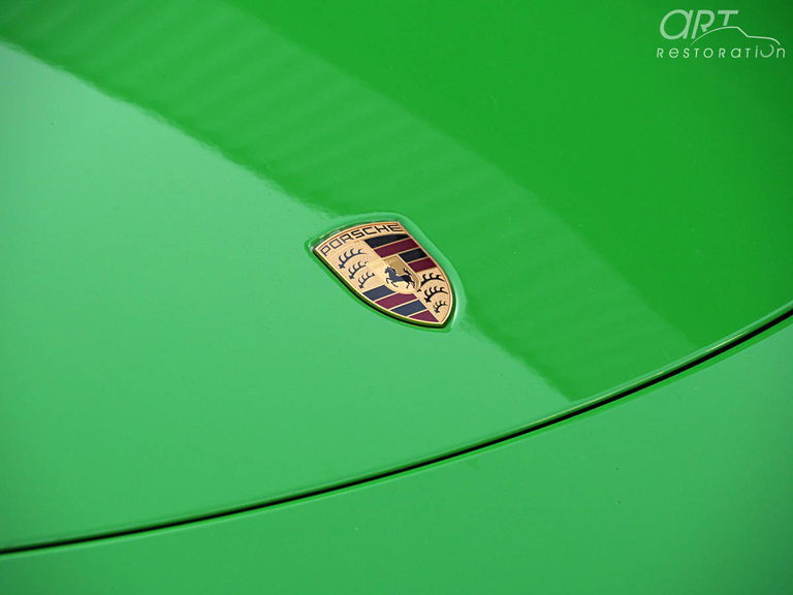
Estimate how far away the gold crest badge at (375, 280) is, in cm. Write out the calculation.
Opposite edges: (347, 226), (443, 327)
Physical size ≈ 6.1 cm
Apparent size = √((443 - 347)² + (327 - 226)²) = 139 px
Focal length ≈ 6330 px
Distance from the camera = focal length × physical size / apparent size = 6330 × 6.1 / 139 = 277.8 cm
